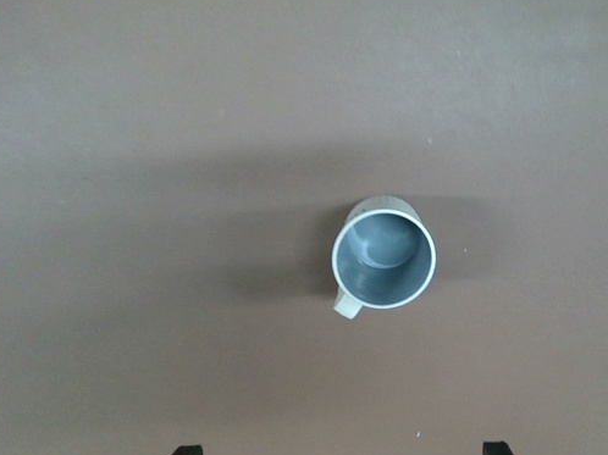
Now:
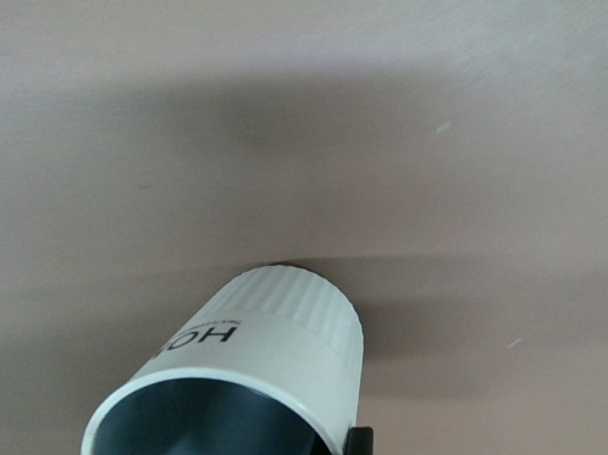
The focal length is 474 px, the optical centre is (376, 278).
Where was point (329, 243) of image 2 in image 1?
[380, 193]
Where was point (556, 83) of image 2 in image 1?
[486, 118]
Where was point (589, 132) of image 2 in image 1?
[502, 140]
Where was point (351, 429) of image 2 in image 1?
on the gripper
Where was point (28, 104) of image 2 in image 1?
[244, 124]
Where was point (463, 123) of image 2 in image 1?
[444, 136]
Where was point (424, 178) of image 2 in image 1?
[426, 161]
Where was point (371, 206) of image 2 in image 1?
[401, 174]
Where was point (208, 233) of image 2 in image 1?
[321, 187]
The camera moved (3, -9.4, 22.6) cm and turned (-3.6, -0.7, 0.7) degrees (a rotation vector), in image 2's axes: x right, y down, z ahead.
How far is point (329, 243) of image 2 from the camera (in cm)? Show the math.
Match in image 1: (380, 193)
Lens distortion: small
Without the rotation = (380, 193) rotated by (3.6, 0.7, -0.7) degrees = (385, 162)
Parallax in y = 162 - 243 = -81 px
Pixels from centre = 162 - 278 = -116 px
Depth = (focal length * move down - pixels from centre * move ahead) / parallax = (474 * (-9.4) - (-116) * 22.6) / (-81) = (-4455.6 - (-2621.6)) / (-81) = -1834 / (-81) = 22.6 cm
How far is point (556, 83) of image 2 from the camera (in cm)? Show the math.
Match in image 1: (486, 118)
Lens distortion: small
Without the rotation = (486, 118) rotated by (3.6, 0.7, -0.7) degrees = (493, 82)
Parallax in x = 493 - 556 = -63 px
Pixels from centre = 493 - 376 = 117 px
Depth = (focal length * move right - pixels from centre * move ahead) / parallax = (474 * 3 - 117 * 22.6) / (-63) = (1422 - 2644.2) / (-63) = -1222.2 / (-63) = 19.4 cm
